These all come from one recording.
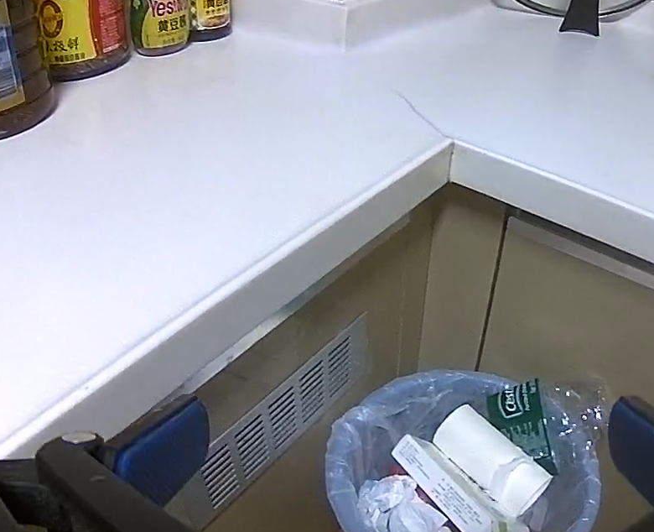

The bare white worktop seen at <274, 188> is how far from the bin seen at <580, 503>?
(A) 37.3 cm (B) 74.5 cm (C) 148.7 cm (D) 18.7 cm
A
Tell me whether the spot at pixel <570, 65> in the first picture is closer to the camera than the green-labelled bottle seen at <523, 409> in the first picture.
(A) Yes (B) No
B
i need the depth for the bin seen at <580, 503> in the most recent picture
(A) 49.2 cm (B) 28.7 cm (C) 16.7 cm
A
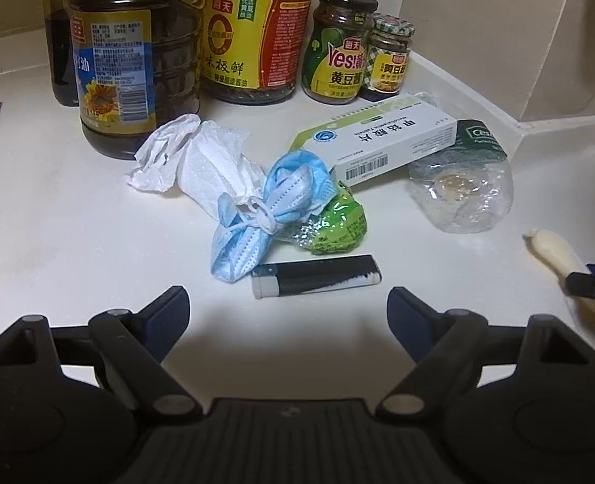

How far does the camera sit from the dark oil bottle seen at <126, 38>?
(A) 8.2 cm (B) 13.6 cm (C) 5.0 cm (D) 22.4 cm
D
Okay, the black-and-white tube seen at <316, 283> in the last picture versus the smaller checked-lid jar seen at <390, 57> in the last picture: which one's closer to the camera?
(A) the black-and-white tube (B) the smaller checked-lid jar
A
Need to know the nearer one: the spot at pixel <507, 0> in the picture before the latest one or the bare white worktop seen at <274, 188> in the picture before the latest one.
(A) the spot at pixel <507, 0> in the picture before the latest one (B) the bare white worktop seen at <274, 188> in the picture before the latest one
B
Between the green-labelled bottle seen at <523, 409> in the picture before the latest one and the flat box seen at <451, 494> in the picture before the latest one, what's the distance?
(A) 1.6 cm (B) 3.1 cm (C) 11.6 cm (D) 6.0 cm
C
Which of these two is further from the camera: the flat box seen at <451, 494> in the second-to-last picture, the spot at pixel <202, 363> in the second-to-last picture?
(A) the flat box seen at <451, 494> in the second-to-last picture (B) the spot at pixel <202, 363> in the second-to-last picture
A
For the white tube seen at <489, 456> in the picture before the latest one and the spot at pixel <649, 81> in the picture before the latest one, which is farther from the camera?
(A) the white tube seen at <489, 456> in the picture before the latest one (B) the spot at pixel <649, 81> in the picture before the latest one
B
